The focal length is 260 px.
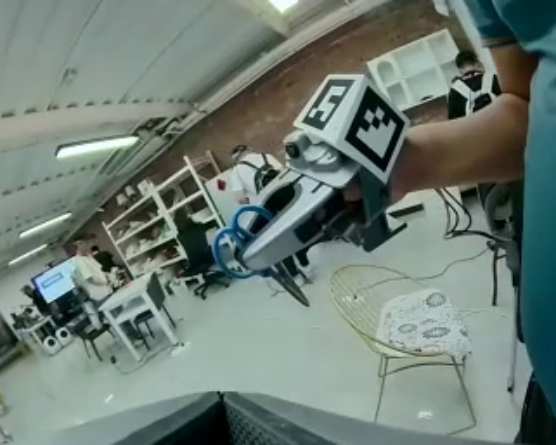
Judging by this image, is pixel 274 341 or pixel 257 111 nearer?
pixel 274 341

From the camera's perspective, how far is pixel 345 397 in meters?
1.379

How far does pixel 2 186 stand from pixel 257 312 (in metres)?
4.177

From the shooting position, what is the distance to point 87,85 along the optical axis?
7.647ft

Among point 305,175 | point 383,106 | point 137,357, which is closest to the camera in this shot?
point 383,106

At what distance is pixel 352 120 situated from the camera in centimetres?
21.4

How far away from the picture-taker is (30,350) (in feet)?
14.602

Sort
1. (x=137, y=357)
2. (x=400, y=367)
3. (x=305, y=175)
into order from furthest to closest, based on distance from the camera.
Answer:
(x=137, y=357) → (x=400, y=367) → (x=305, y=175)

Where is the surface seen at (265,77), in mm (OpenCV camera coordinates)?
(-119, -2293, 4000)

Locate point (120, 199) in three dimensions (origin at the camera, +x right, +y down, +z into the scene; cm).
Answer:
(-328.8, -57.5, 494.0)

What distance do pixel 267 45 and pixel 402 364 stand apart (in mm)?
4359

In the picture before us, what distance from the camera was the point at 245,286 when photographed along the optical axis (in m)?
3.823

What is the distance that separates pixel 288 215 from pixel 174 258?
5267 millimetres

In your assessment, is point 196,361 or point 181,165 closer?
point 196,361

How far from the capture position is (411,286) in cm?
220.2

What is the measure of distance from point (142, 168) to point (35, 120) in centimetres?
328.4

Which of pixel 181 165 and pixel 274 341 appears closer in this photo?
pixel 274 341

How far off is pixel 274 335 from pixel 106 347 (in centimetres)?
309.8

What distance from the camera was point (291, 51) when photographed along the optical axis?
360.5 centimetres

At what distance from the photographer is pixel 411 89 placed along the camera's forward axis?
10.506ft

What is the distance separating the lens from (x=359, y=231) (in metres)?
0.271

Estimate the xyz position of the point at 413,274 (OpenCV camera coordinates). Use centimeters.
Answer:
(129.4, 45.4, 242.0)

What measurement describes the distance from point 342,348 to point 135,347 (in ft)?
9.198
